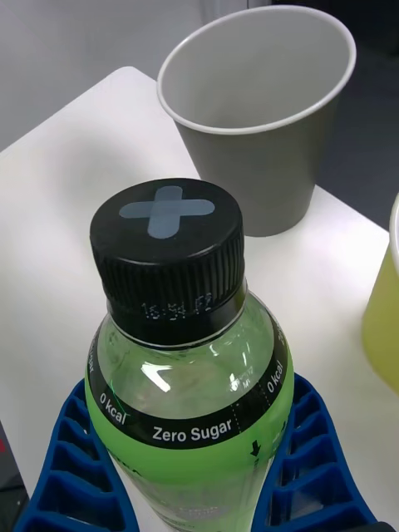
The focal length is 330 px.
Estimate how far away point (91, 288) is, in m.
0.541
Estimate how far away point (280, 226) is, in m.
0.486
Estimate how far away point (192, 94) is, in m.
0.431
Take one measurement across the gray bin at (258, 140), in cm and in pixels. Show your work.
Physical size ≈ 19.3 cm
Edge pixels: (157, 82), (323, 136)
Apparent size = √((323 − 157)² + (136 − 82)²) = 175 px
